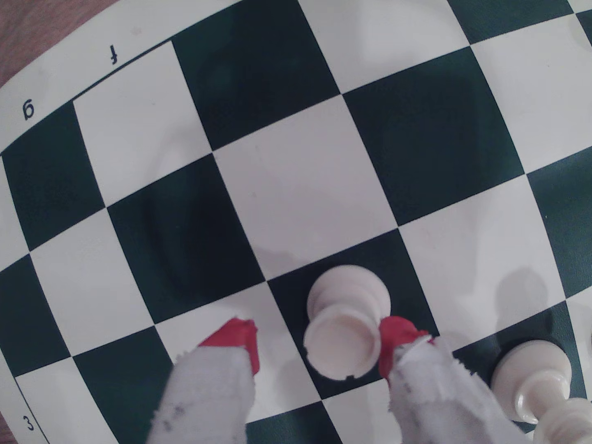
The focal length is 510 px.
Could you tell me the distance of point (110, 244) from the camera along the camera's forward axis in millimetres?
141

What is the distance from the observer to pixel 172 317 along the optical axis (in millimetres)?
140

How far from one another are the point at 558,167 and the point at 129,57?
0.412 ft

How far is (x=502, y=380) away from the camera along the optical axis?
0.400 feet

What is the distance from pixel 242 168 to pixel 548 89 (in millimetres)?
86

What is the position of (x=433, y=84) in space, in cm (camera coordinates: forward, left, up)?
(12.4, -3.5, 3.6)

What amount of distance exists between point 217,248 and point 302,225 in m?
0.02

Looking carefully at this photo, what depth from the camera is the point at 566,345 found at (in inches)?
4.90

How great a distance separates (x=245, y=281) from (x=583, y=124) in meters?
0.10

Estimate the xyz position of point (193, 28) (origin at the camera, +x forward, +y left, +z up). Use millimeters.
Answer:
(131, 30, 55)

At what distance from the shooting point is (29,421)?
0.509ft

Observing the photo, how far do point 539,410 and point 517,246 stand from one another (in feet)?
0.15

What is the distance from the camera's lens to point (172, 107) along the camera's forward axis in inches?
5.29

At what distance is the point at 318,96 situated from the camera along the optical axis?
0.13 metres

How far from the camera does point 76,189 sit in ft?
0.46

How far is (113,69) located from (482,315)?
0.13m

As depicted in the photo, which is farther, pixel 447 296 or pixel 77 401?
pixel 77 401

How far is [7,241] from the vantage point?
148 mm

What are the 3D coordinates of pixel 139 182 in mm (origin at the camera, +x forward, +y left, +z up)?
(138, 45, 11)
